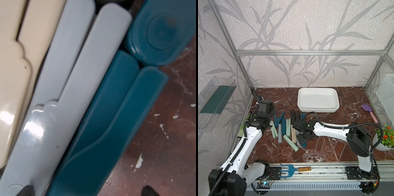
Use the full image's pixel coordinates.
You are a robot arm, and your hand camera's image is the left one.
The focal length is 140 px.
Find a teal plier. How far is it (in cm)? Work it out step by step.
Pixel: (92, 137)
Opposite edges: (74, 139), (116, 162)
Apparent size = sqrt((116 - 74)^2 + (162 - 139)^2) = 48 px
Real size: about 3.0 cm
Distance from the camera = focal length * real size / apparent size = 140 * 3.0 / 48 = 8.8 cm
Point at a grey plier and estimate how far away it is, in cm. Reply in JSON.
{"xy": [46, 116], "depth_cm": 8.6}
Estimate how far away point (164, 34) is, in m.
0.074
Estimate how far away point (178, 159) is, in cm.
11.6
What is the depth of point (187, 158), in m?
0.116
